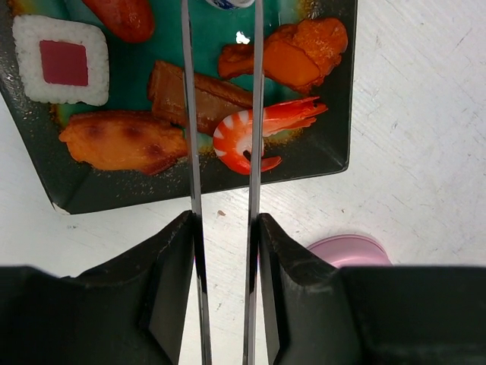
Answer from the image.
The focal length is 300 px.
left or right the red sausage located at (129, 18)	left
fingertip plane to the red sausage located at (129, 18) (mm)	79
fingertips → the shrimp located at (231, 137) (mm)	56
